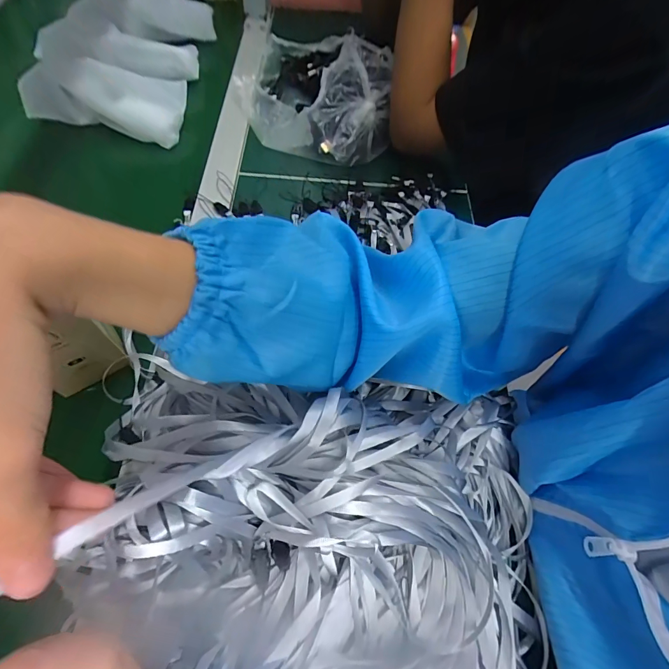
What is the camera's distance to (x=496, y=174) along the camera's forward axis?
46.0 centimetres

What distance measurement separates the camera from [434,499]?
0.821 ft

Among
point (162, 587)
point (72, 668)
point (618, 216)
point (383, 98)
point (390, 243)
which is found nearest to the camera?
point (72, 668)

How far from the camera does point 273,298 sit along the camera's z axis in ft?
0.600

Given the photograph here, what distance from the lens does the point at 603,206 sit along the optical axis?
19.2 cm

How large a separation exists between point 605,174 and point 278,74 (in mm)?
532

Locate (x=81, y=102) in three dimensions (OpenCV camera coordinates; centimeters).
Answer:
(-32.5, -29.7, 48.1)

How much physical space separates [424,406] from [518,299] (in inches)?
4.91

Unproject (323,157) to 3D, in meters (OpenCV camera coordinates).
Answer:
(-0.014, -0.232, 0.489)

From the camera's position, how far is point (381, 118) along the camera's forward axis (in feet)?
1.600

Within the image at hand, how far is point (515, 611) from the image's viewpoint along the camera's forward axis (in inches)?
10.24

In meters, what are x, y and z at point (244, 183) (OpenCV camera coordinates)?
(-0.112, -0.189, 0.469)

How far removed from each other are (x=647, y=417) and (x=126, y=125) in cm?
61.7

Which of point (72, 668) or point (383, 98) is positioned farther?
point (383, 98)

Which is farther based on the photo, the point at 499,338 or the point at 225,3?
the point at 225,3

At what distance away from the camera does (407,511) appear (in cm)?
24.3

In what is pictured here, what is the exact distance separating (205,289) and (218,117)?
0.470m

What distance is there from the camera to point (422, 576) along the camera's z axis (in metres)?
0.263

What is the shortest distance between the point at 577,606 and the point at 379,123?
20.48 inches

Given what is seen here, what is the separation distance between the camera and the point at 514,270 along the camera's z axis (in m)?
0.224

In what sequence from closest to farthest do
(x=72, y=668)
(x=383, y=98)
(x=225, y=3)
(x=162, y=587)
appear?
(x=72, y=668)
(x=162, y=587)
(x=383, y=98)
(x=225, y=3)

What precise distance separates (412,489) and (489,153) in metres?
0.382
